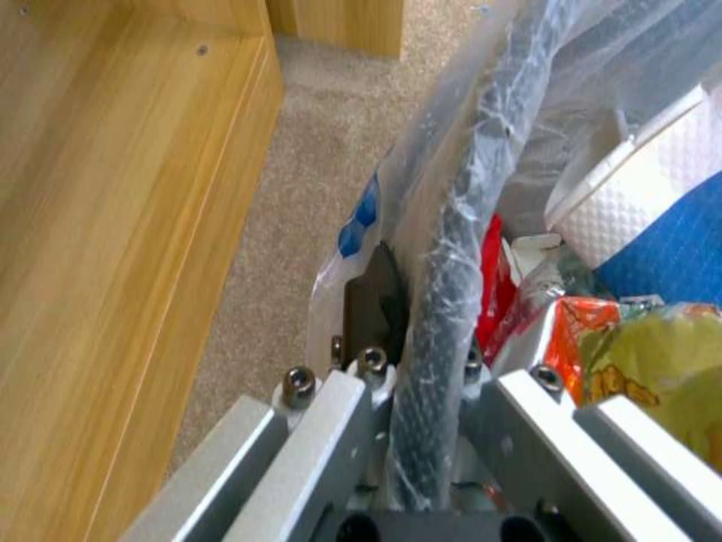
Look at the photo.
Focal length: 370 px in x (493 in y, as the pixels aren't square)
- lens-to-spot at x=52, y=204 distance: 14.6 inches
- depth of the spot at x=60, y=97: 16.4 inches
- d(the spot at x=176, y=419, the spot at x=52, y=204): 8.2 inches
- camera depth of the spot at x=176, y=419: 14.8 inches
- the spot at x=397, y=298 depth from viewpoint: 4.6 inches
- closest between the spot at x=251, y=436 and the spot at x=395, y=327: The spot at x=251, y=436
- 3D distance between the spot at x=397, y=298 and the spot at x=246, y=95: 14.6 inches
- the spot at x=246, y=95 distance from viewpoint: 16.6 inches
